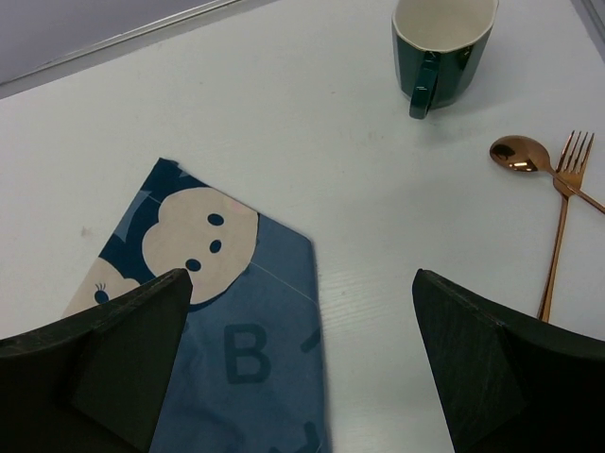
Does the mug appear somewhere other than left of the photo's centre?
yes
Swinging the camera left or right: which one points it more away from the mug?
left
